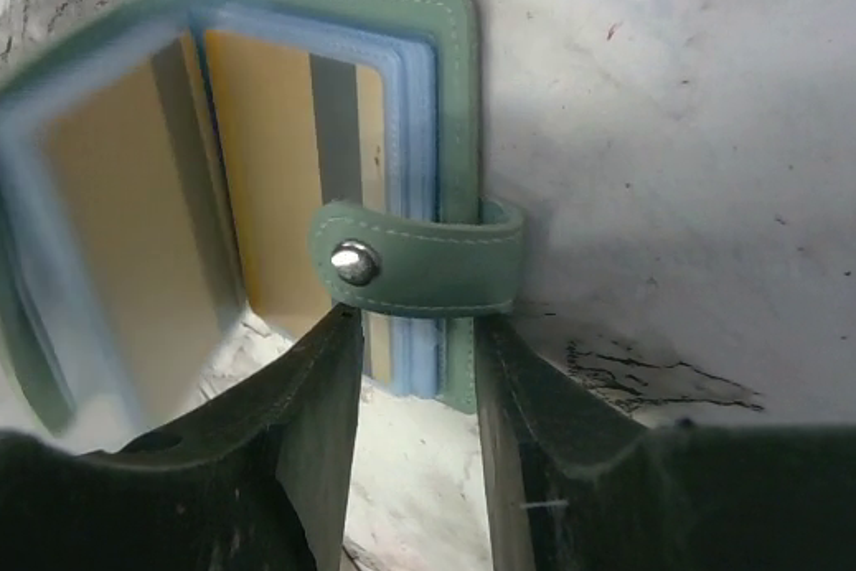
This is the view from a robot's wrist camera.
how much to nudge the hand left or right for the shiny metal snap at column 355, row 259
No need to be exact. Left 1 cm
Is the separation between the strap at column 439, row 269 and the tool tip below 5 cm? Yes
